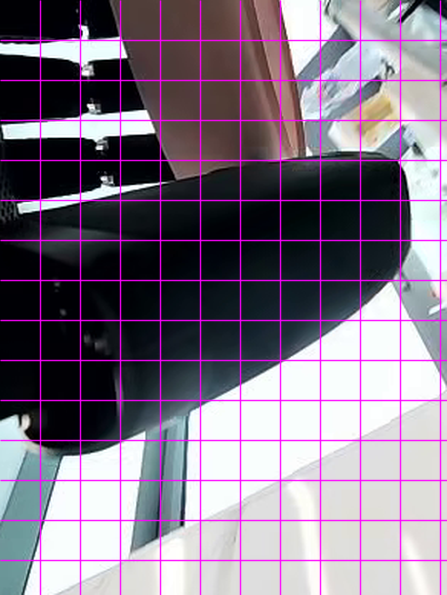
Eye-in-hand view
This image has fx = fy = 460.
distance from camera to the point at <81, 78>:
11.7 cm
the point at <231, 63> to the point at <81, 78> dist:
5.3 cm
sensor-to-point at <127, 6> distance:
7.6 cm
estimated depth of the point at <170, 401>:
6.5 cm
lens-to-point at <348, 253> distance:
8.5 cm
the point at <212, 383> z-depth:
6.6 cm
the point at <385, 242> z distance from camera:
9.8 cm
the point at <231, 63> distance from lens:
8.4 cm
